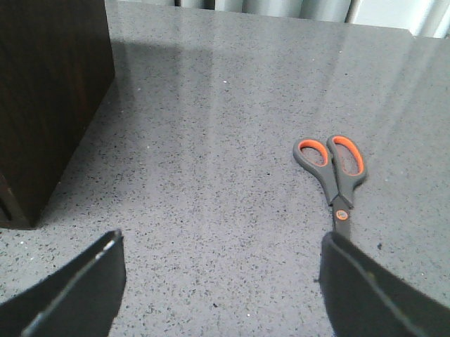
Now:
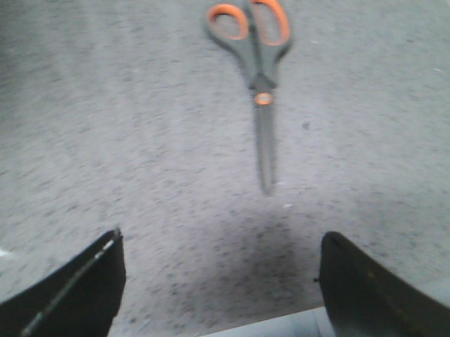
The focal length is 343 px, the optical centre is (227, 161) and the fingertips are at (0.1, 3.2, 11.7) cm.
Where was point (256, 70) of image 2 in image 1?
[335, 192]
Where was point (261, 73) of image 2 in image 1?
[340, 194]
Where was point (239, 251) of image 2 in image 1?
out of view
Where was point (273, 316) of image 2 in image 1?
out of view
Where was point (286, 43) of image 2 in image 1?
[362, 176]
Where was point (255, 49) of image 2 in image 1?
[335, 176]
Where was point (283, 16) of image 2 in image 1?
[359, 156]
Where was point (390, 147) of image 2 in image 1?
out of view
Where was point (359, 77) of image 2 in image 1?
[429, 215]
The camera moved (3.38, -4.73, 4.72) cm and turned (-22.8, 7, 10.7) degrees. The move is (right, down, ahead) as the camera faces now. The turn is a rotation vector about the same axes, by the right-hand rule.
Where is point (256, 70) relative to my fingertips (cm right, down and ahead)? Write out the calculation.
Match in image 1: (335, 192)
Lens distortion: small
Corrected for the turn = (335, 192) rotated by (22.8, -7, -10.7) degrees = (286, 36)
Shift in y = 36 - 70 = -34 px
Pixels from centre = 36 - 161 = -125 px
Depth = (focal length * move down - pixels from centre * move ahead) / shift = (343 * (-4.73) - (-125) * 4.72) / (-34) = (-1622.39 - (-590)) / (-34) = -1032.39 / (-34) = 30.4 cm
Right of the camera = (x - centre x) * depth / focal length = (256 - 227) * 30.4 / 343 = 2.6 cm
Down from the camera = (y - centre y) * depth / focal length = (70 - 161) * 30.4 / 343 = -8.1 cm
From the fingertips = (right, down, depth) - fingertips = (2.6, -8.1, 30.4) - (0.1, 3.2, 11.7) = (2.5, -11.3, 18.7) cm
Would the fingertips close on that exact spot? no
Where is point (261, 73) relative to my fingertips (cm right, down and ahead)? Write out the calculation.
Match in image 1: (340, 194)
Lens distortion: small
Corrected for the turn = (340, 194) rotated by (22.8, -7, -10.7) degrees = (291, 37)
Shift in y = 37 - 73 = -36 px
Pixels from centre = 37 - 161 = -124 px
Depth = (focal length * move down - pixels from centre * move ahead) / shift = (343 * (-4.73) - (-124) * 4.72) / (-36) = (-1622.39 - (-585.28)) / (-36) = -1037.11 / (-36) = 28.8 cm
Right of the camera = (x - centre x) * depth / focal length = (261 - 227) * 28.8 / 343 = 2.9 cm
Down from the camera = (y - centre y) * depth / focal length = (73 - 161) * 28.8 / 343 = -7.4 cm
From the fingertips = (right, down, depth) - fingertips = (2.9, -7.4, 28.8) - (0.1, 3.2, 11.7) = (2.8, -10.6, 17.1) cm
Would the fingertips close on that exact spot? no
